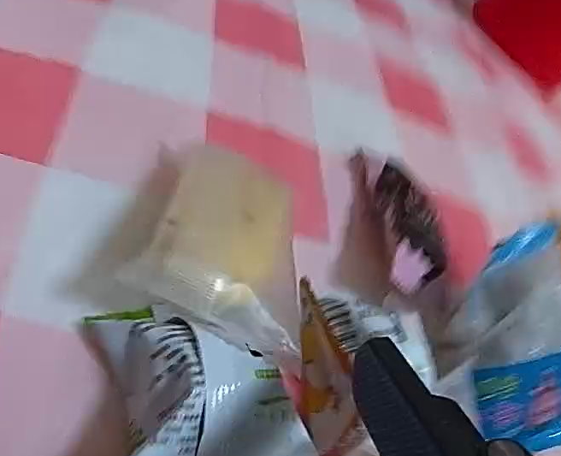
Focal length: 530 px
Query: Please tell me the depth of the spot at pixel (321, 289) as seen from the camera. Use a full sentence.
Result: Looking through the camera, the spot at pixel (321, 289) is about 193 mm away.
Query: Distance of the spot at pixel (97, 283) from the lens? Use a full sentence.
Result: The distance from the camera to the spot at pixel (97, 283) is 152 mm.
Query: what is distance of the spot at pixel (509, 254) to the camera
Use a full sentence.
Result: The spot at pixel (509, 254) is at a depth of 194 mm.
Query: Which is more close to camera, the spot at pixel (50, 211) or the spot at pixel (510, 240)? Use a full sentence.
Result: Weighing the spot at pixel (50, 211) against the spot at pixel (510, 240) for camera distance, the nearer is the spot at pixel (50, 211).
